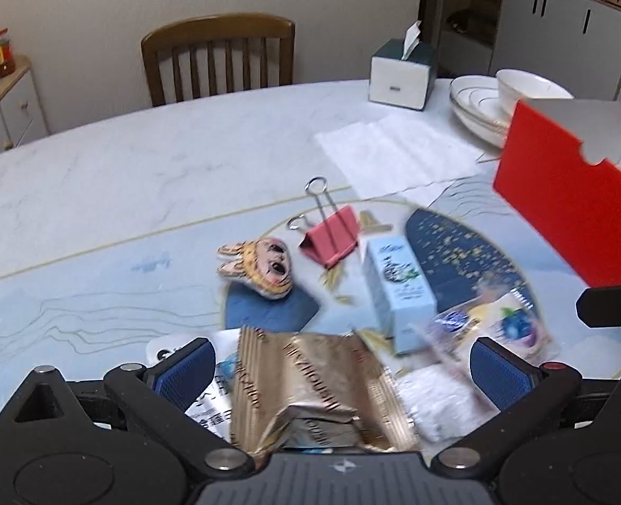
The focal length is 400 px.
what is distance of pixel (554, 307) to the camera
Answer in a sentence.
Pixel (554, 307) sits 28.7 cm from the camera.
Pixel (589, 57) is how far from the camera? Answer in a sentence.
From the viewpoint of this photo, pixel (589, 57) is 159.3 cm away.
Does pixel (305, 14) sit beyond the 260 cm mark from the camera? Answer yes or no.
No
